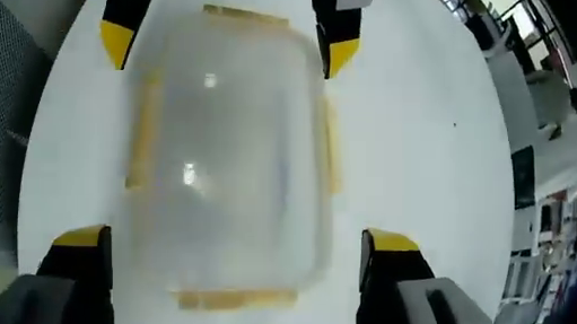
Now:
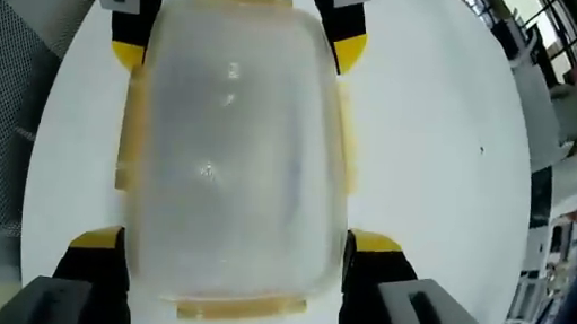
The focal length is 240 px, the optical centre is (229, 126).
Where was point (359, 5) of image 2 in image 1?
on the gripper
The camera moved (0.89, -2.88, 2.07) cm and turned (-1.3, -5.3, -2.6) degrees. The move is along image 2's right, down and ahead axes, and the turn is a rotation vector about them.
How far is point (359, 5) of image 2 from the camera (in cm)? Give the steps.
Match in image 1: it moves with the camera, so can't triangulate
Depth by eye ≈ 8.7 cm
